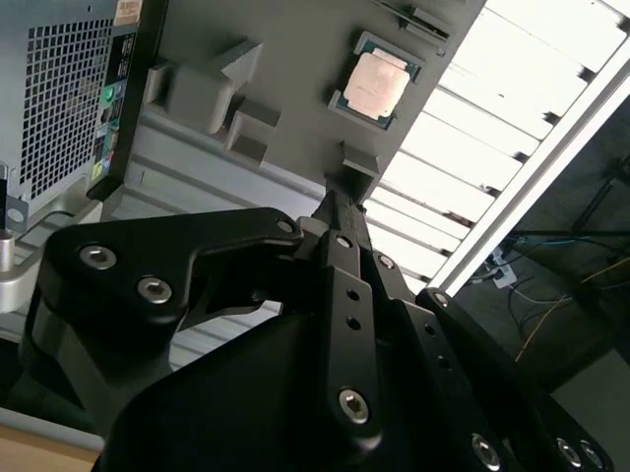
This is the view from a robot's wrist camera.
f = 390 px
Not the pixel distance, the real one: how far is point (539, 138) from point (140, 379)? Answer: 15.0 inches
Nearer to camera: point (140, 379), or point (539, 138)? Answer: point (140, 379)
Which has the lower depth value, point (435, 394) or point (604, 174)? Answer: point (435, 394)
Guess how far point (558, 412) is from the lens. Answer: 3.4 inches
For this image, determine the depth of point (94, 248). Answer: 2.9 inches
What depth would a depth sensor at the camera report for point (419, 427)? Answer: 2.8 inches
What distance is there between point (94, 248) and point (419, 427)? Answer: 2.7 inches
